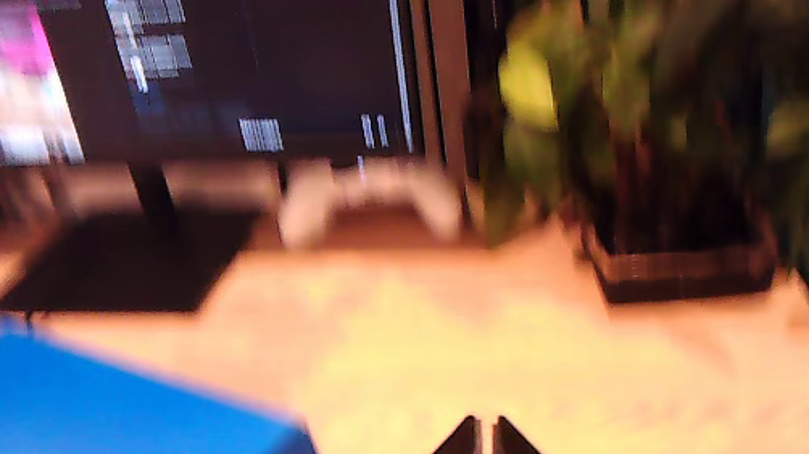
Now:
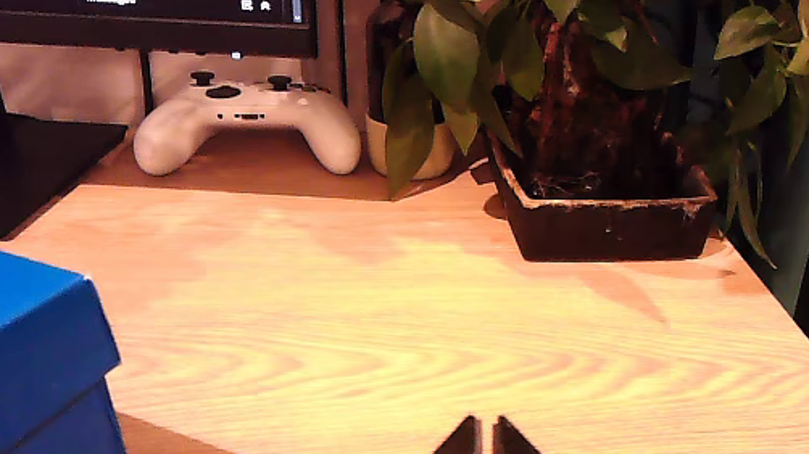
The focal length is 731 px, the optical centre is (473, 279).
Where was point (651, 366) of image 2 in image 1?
[720, 408]
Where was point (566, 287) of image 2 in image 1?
[646, 334]
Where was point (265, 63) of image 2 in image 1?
hidden
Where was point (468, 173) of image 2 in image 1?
[556, 219]
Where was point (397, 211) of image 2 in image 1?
[497, 262]
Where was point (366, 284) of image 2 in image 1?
[477, 340]
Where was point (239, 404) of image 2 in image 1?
out of view
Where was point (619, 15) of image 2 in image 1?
[679, 106]
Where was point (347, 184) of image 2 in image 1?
[452, 239]
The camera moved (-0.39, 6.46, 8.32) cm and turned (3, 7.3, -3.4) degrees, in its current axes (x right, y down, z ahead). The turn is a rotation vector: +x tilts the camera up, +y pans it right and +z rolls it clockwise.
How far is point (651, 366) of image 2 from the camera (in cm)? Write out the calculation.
In image 1: (720, 408)
Lens distortion: small
Without the rotation = (720, 408) rotated by (-3, -7.3, 3.4) degrees = (613, 454)
Shift in y = 454 − 366 = 88 px
Pixels from centre = 454 − 279 = 175 px
Depth = (focal length × move down − pixels from centre × move ahead) / shift = (731 × 6.46 − 175 × 8.32) / 88 = (4722.26 − 1456) / 88 = 3266.26 / 88 = 37.1 cm
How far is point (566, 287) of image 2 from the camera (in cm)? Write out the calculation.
In image 1: (646, 334)
Lens distortion: small
Without the rotation = (646, 334) rotated by (-3, -7.3, 3.4) degrees = (546, 378)
Shift in y = 378 − 287 = 91 px
Pixels from centre = 378 − 279 = 99 px
Depth = (focal length × move down − pixels from centre × move ahead) / shift = (731 × 6.46 − 99 × 8.32) / 91 = (4722.26 − 823.68) / 91 = 3898.58 / 91 = 42.8 cm
